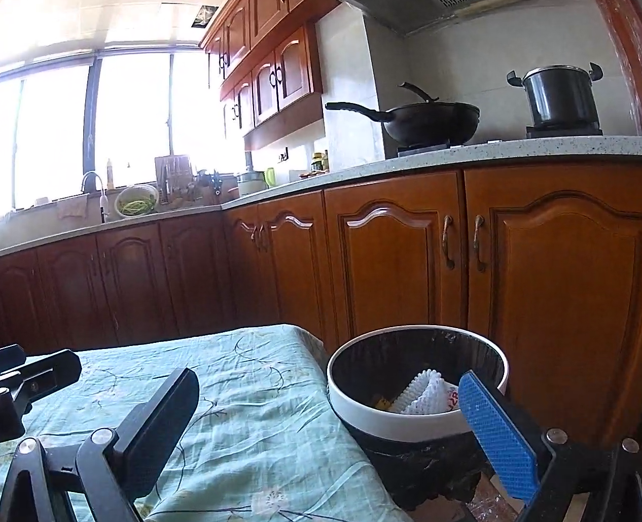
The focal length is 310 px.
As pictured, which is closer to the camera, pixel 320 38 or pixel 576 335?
pixel 576 335

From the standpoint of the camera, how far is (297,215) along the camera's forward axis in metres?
1.037

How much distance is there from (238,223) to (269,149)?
95.9 centimetres

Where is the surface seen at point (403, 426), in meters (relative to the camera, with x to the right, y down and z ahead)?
(0.067, 0.133, 0.221)

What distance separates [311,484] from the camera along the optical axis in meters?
0.189

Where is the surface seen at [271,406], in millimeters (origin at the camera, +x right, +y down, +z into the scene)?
(-53, 152, 301)

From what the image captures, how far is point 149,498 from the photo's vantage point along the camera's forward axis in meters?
0.162

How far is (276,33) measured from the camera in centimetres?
127.4

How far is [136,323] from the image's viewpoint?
1355mm

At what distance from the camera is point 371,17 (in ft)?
3.283

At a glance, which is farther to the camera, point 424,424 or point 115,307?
point 115,307

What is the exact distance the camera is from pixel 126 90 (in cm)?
174.0

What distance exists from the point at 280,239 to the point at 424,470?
1.016 metres

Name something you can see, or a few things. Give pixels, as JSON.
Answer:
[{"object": "white foam fruit net", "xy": [421, 390]}]

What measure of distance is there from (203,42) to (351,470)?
2730mm

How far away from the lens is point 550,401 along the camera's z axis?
1.488 ft

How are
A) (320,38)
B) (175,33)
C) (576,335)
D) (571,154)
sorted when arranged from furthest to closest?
(175,33) → (320,38) → (576,335) → (571,154)

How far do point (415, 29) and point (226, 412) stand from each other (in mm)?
1512
